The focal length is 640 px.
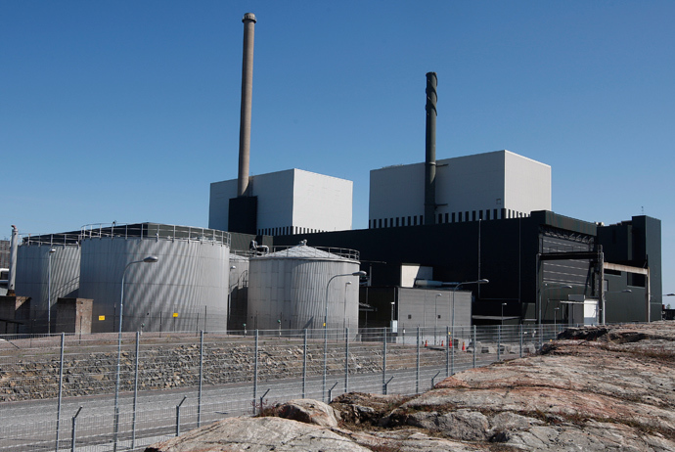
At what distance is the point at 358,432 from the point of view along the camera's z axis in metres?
10.1

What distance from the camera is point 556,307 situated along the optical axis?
7956cm

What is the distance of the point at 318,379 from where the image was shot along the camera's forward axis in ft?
94.0

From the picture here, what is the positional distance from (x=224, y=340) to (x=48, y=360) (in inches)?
350

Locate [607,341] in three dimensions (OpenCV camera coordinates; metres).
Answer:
(8.99, 3.87, 21.36)

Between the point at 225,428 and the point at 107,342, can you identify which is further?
the point at 107,342

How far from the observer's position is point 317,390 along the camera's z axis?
81.3ft

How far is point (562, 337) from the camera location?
79.7 ft

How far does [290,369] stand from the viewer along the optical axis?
92.7 ft

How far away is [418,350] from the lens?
24672 mm

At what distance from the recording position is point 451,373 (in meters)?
27.9

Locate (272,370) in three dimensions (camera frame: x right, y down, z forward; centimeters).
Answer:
(-285, 631, 2800)

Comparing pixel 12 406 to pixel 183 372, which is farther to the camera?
pixel 183 372

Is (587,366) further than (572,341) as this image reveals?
No

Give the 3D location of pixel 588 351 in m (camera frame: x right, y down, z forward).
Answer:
(7.32, 3.67, 18.67)

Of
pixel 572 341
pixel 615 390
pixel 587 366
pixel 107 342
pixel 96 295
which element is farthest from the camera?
pixel 96 295

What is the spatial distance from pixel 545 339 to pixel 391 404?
2823cm

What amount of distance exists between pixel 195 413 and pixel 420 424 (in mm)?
10893

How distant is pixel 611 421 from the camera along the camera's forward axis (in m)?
10.9

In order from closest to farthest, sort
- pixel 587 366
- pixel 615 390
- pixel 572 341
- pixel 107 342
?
pixel 615 390 < pixel 587 366 < pixel 572 341 < pixel 107 342

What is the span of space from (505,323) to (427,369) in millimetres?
48807

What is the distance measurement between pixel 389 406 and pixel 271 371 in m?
16.3

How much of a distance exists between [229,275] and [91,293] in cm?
1352
